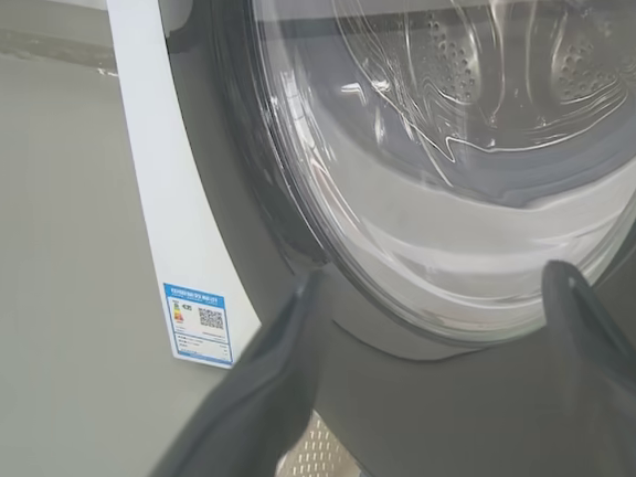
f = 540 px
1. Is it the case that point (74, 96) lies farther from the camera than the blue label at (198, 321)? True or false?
True
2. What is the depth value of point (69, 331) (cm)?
It's 75.7 centimetres away.
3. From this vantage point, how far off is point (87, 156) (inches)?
44.1 inches, roughly.
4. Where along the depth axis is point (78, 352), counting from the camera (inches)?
Somewhere near 28.7 inches.
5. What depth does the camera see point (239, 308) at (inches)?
It's 23.7 inches away.
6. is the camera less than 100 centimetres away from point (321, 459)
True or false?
True
